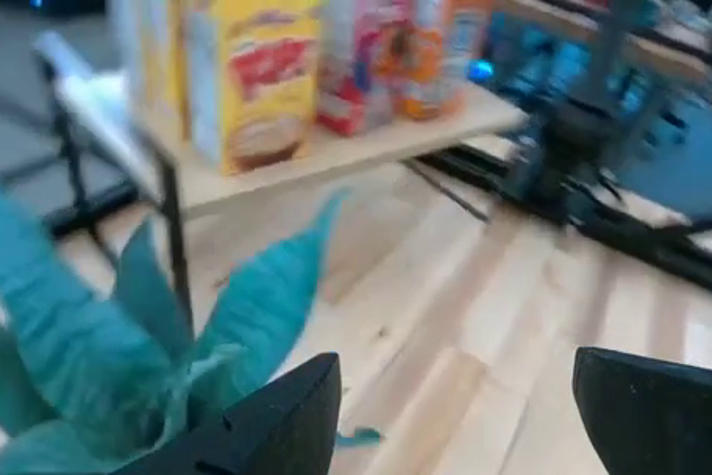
I need the offset from my fingertips to the plant at (94, 380) along my own left/right, up/down and forward/back axes. (Unit: cm)
=> Left 13.1 centimetres, then down 4.5 centimetres, then forward 7.1 centimetres
How far is the yellow box at (163, 41) laterally from where the fingertips are in cm?
=> Left 18.3 centimetres
How big is the gap between the gripper tips and the orange box at (452, 33) in cm?
=> 43.2 centimetres
Given the wrist camera frame, should the end effector be moved up or down to point directly at the yellow box at (163, 41)?
=> Up
gripper pushed 10 centimetres where it points... still short of the yellow box at (163, 41)?
=> Yes
